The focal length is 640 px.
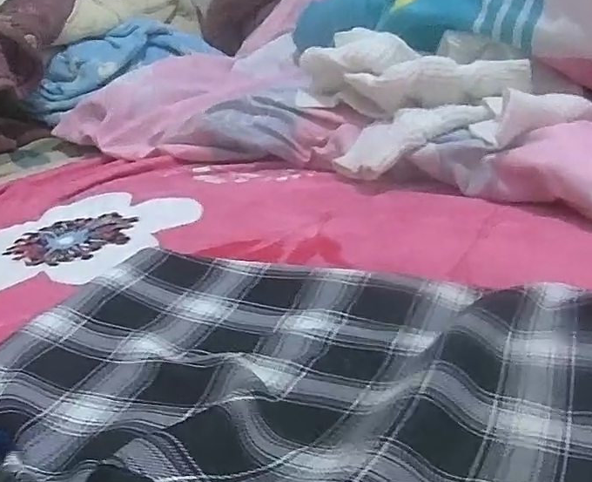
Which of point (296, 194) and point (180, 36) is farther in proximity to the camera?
point (180, 36)

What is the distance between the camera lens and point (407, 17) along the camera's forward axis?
784 mm

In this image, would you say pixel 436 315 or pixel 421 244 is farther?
pixel 421 244

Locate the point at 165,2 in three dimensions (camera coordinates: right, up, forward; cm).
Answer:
(-27.7, 56.3, 142.0)

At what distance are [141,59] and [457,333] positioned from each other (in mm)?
983

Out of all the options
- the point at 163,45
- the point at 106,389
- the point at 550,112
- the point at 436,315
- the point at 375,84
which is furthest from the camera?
the point at 163,45

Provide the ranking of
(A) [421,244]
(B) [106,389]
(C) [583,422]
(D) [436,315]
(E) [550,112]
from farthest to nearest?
(E) [550,112], (A) [421,244], (D) [436,315], (B) [106,389], (C) [583,422]

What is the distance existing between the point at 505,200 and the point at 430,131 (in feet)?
0.358

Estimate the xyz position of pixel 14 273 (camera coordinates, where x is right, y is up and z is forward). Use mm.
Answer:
(-230, -21, 501)

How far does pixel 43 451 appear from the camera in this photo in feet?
0.791

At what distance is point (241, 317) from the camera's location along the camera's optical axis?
0.355 m

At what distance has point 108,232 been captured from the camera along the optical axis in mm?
576

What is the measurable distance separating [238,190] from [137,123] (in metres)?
0.343

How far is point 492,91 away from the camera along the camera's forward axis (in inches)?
25.12

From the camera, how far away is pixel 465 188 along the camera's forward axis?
22.95 inches

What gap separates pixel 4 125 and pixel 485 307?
0.881 meters

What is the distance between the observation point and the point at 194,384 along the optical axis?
275mm

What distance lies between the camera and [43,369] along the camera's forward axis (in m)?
0.297

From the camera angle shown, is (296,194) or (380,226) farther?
(296,194)

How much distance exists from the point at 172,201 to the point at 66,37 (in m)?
0.614

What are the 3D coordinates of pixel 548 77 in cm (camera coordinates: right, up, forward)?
(27.2, 18.3, 64.8)

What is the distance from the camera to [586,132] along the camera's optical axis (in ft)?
1.762

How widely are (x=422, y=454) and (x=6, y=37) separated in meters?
0.996
